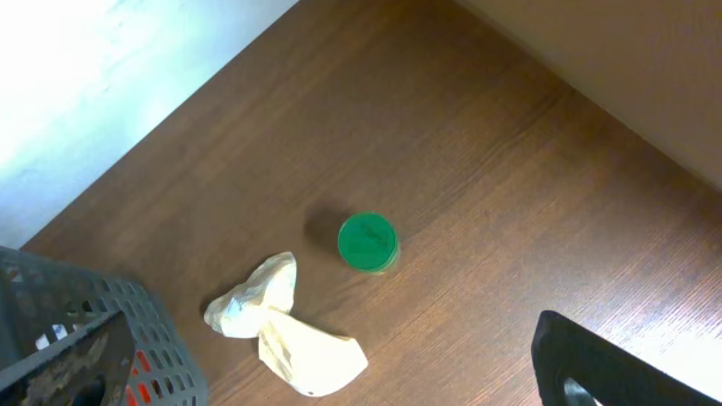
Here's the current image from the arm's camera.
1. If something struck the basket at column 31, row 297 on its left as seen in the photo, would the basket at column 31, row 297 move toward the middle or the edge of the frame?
the middle
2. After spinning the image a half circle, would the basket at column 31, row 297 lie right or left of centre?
right
